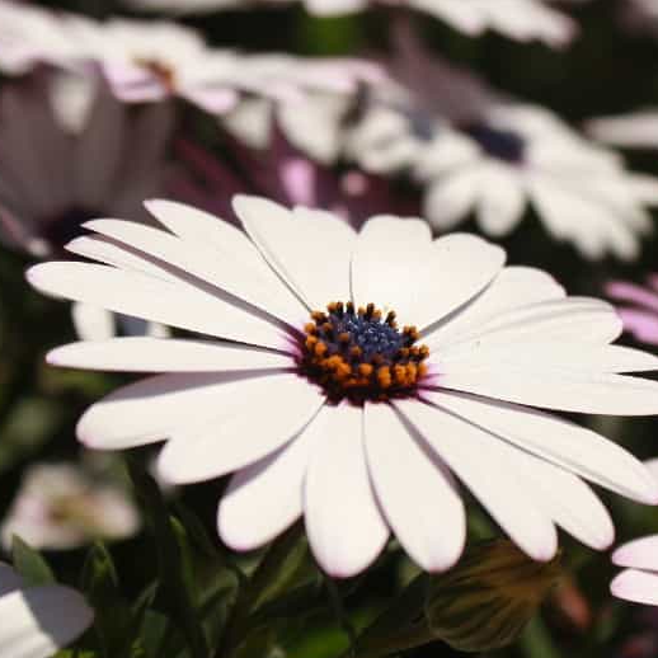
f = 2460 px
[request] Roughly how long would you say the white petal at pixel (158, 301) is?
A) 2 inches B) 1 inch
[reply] B
